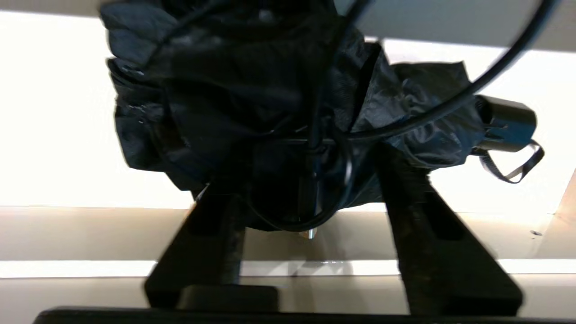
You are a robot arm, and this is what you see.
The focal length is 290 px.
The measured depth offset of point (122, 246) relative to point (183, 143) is 6.0 centimetres.
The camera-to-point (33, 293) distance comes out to 16.0 centimetres.
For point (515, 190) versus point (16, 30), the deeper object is point (515, 190).
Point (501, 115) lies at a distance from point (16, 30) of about 30.9 centimetres.
